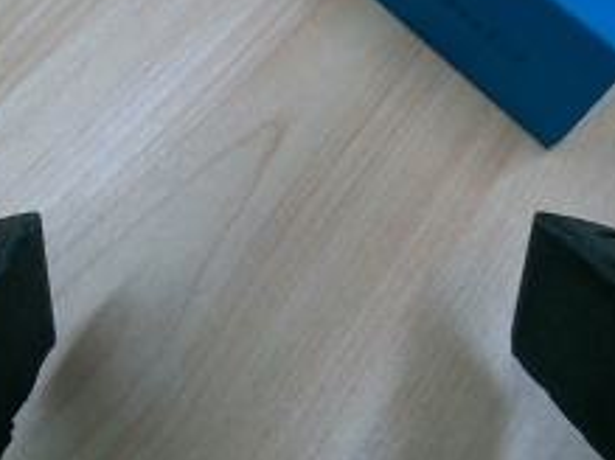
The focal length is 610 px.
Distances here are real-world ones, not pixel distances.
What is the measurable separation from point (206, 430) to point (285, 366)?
0.018 m

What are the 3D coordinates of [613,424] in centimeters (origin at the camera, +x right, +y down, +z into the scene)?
(3.7, 2.4, 7.6)

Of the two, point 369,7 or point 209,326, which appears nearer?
point 209,326

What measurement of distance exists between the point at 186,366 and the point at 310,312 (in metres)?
0.024

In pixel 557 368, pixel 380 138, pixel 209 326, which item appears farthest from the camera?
pixel 380 138

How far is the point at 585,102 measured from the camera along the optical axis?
4.71 inches

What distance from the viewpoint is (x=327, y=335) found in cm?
11.1

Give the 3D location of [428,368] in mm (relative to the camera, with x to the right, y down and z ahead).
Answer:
(21, 25, 110)

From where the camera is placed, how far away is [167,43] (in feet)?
0.435

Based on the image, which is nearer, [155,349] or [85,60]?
[155,349]

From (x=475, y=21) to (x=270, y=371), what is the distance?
0.262ft

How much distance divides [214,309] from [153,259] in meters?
0.015

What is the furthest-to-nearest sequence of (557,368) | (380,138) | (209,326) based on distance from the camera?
(380,138) > (209,326) > (557,368)

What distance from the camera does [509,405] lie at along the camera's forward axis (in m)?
0.109

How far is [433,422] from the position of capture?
0.349 feet

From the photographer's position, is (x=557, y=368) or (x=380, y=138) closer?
(x=557, y=368)

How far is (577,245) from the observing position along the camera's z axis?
3.34 inches

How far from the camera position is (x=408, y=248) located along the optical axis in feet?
0.393

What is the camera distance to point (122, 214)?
115 millimetres

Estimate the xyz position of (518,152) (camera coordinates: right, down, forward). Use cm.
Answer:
(4.3, -1.6, 13.2)

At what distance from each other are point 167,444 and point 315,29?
9.4 centimetres

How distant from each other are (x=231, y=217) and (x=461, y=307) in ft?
0.152

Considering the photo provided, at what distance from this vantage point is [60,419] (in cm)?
9.9
